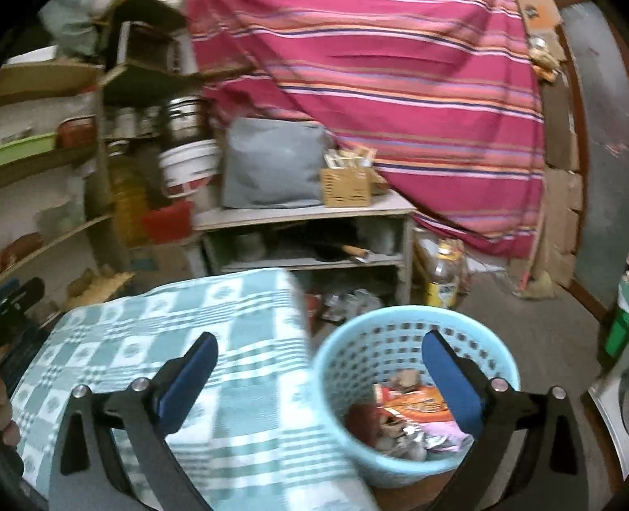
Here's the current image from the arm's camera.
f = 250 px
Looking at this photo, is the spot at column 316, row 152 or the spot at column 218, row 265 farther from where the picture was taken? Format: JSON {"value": "spot at column 218, row 265"}
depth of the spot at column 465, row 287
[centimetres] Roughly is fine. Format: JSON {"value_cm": 117}
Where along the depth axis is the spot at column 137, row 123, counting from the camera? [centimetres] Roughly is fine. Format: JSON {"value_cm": 93}
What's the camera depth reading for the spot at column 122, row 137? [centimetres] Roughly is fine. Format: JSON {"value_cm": 79}
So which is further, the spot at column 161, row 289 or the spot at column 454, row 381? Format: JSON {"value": "spot at column 161, row 289"}
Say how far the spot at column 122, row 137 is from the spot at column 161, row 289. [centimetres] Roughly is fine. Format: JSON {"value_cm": 85}
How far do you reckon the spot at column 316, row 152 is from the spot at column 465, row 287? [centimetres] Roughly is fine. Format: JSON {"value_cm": 104}
